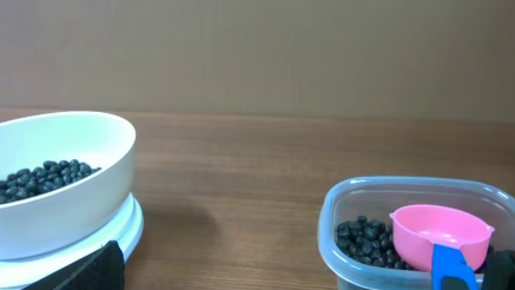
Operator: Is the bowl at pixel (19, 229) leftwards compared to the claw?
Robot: Yes
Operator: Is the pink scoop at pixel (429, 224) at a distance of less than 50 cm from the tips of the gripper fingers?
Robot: Yes
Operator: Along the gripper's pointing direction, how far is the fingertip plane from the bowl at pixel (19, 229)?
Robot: Roughly 13.8 cm
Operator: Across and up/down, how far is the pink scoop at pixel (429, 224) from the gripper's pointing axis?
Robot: Right 9.8 cm; down 13.4 cm
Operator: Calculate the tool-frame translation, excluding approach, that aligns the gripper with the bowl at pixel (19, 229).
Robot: Left 20.3 cm; down 10.3 cm
